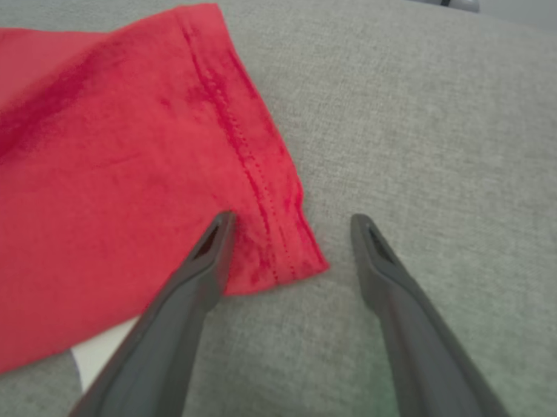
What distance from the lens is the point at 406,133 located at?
0.395ft

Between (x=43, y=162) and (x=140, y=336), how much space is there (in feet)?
0.293

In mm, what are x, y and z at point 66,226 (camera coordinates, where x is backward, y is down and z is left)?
(-105, 6, 73)

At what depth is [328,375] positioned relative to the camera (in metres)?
0.081

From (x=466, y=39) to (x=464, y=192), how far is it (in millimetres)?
108

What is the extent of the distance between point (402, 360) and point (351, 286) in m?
0.030

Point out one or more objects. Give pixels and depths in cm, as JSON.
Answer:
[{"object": "garment", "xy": [91, 173], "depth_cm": 11.2}]

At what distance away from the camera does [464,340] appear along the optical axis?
82 millimetres

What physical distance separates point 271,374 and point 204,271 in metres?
0.034

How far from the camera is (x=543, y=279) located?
89mm

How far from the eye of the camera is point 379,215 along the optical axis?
102mm

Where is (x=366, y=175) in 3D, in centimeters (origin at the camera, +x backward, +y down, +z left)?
(-11.1, -1.3, -3.3)

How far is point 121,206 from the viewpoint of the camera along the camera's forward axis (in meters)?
0.107

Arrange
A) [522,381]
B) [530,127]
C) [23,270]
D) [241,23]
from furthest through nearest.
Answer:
1. [241,23]
2. [530,127]
3. [23,270]
4. [522,381]

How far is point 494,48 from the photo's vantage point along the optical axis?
0.499 ft

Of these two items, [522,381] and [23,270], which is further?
[23,270]

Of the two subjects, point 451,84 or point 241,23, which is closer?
point 451,84

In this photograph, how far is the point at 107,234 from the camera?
0.340 feet
